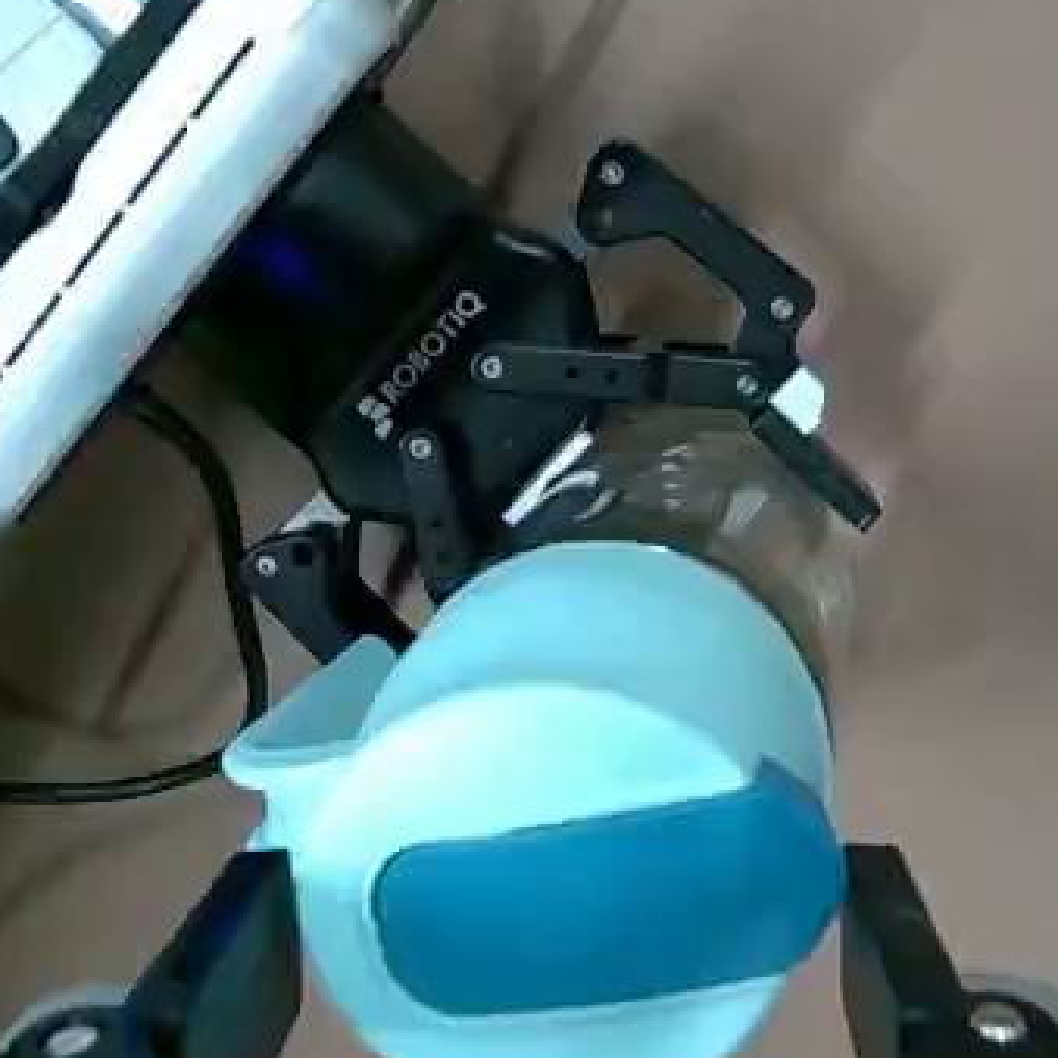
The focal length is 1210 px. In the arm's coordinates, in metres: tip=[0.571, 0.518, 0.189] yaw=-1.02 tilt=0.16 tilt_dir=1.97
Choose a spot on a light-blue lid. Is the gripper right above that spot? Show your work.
Light-blue lid: at (572, 750)
Where the gripper would land: (574, 881)
Error right in the picture ≈ 0.004 m
Error up in the picture ≈ 0.024 m
Picture right, in the arm's axes = (cos(yaw), sin(yaw)) = (cos(-1.02), sin(-1.02)) = (0.523, -0.852)
Picture up, in the arm's axes = (-sin(yaw), cos(yaw)) = (0.852, 0.523)
Move = error right × picture right + error up × picture up = 0.004 × (0.523, -0.852) + 0.024 × (0.852, 0.523) = (0.023, 0.009) m
Goal = tip + move = (0.571, 0.518) + (0.023, 0.009) = (0.594, 0.527) m
Distance to move = √(0.023² + 0.009²) = 0.025 m
Lined up (within 0.02 m)? 0.025 ≥ 0.02, so no
